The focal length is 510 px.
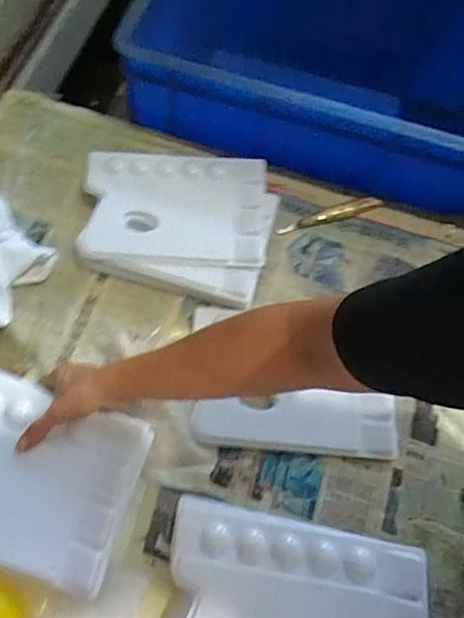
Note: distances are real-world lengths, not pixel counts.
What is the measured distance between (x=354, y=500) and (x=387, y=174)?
0.420 m

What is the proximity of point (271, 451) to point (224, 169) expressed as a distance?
363mm

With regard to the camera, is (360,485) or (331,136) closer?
(360,485)

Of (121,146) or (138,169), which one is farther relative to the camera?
(121,146)

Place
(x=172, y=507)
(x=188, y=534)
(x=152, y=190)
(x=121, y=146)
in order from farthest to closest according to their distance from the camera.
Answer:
(x=121, y=146)
(x=152, y=190)
(x=172, y=507)
(x=188, y=534)

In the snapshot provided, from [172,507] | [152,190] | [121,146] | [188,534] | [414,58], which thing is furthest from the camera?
[414,58]

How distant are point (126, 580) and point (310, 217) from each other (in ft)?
1.621

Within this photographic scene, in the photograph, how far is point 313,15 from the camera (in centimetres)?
115.2

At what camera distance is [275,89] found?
0.634 meters

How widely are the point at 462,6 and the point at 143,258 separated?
834mm

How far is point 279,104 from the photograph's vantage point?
0.635 m

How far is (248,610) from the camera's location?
503 millimetres

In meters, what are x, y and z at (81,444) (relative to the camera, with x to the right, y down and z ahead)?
(-0.153, 0.136, 0.515)

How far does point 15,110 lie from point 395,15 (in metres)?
0.820

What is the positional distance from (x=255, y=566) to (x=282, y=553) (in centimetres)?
2.8

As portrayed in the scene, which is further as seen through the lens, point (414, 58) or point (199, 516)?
point (414, 58)

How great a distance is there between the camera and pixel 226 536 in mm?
522

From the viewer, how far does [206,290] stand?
2.092ft

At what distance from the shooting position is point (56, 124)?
728 millimetres

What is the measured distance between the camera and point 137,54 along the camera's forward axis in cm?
62.7

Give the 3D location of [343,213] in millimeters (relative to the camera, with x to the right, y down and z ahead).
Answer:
(150, -133, 717)

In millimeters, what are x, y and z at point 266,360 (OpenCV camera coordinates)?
(26, 40, 422)

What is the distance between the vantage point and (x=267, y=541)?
1.719 ft
